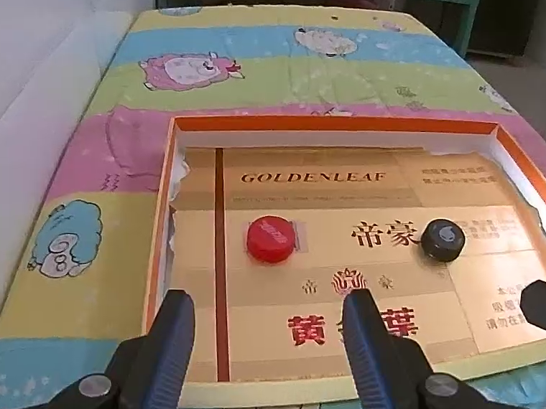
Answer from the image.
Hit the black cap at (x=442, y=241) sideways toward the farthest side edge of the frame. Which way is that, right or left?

left

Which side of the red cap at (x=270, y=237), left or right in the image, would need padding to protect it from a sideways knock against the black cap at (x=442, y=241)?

right

